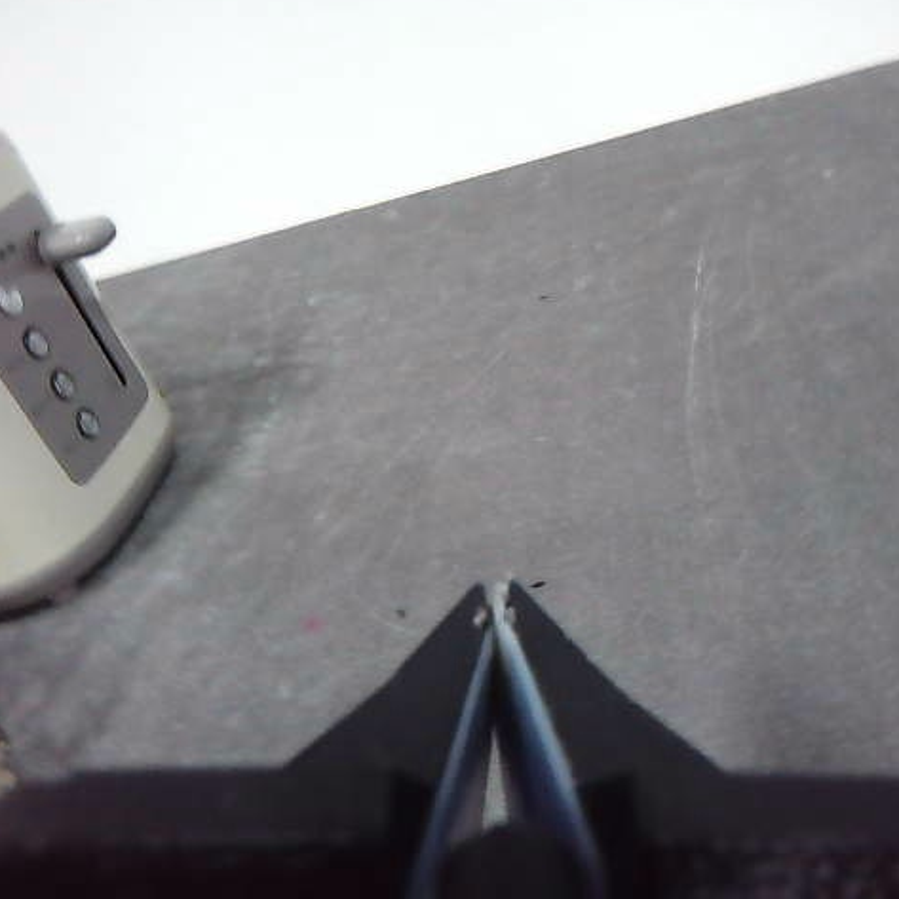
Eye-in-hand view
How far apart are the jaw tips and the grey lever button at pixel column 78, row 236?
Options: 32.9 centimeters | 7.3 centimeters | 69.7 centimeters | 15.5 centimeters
32.9 centimeters
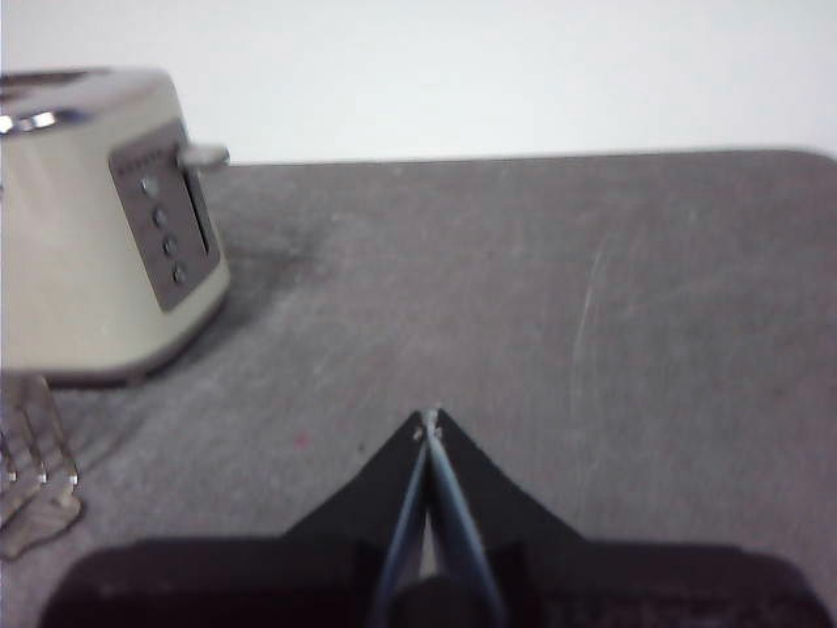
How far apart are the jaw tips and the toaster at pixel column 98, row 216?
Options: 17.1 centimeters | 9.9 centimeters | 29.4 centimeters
29.4 centimeters
